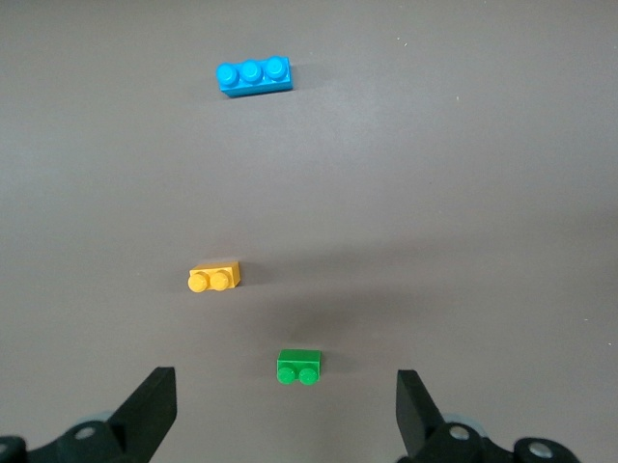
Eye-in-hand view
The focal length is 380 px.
depth of the spot at (524, 406)
Roughly 58.4 cm from the viewpoint.
Can you tell how far the spot at (569, 90) is from the camera?
Maybe 50.6 cm.
Using depth, how far is the spot at (89, 32) from the spot at (569, 90)?
I'd say 67.1 cm.
Please compute the straight-line distance between the spot at (320, 253) and the spot at (397, 356).
I get 20.3 cm.
Tell me the distance between the camera and the spot at (89, 32).
The spot at (89, 32) sits about 52.3 cm away.
Tell me how far into the scene the spot at (274, 283) sits, measured from the camera.
57.1 cm or so.
Please tell me the depth of the spot at (212, 117) as seen from the camera.
Approximately 53.5 cm.
